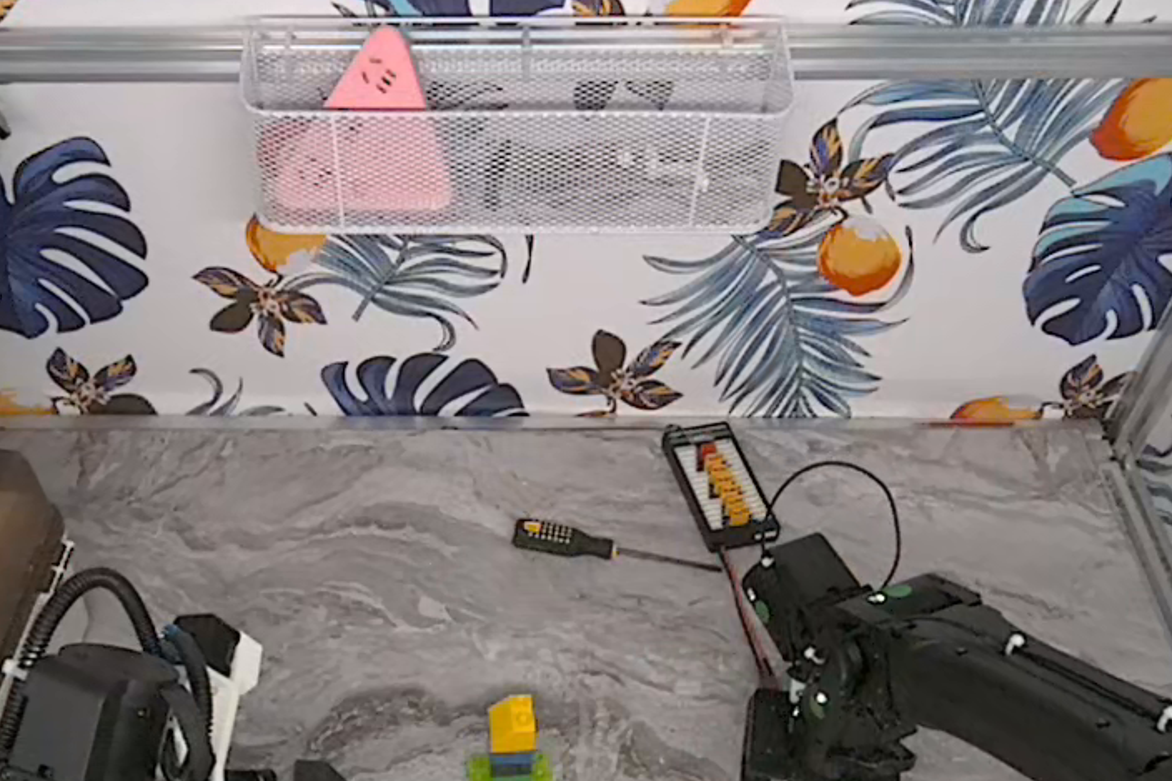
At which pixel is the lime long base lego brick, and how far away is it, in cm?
(505, 771), 98.4 cm
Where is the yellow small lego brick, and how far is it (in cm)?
(515, 726), 91.7 cm
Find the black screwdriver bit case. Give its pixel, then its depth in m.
(716, 477), 1.168 m
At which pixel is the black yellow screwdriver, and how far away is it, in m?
(566, 538), 1.115 m
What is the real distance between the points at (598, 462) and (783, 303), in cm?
22.6
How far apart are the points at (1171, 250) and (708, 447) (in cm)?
44.0
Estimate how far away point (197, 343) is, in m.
1.21
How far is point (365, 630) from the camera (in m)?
1.08
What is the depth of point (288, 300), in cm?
116.8
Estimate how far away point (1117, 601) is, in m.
1.11
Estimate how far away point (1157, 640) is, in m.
1.08
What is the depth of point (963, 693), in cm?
63.3
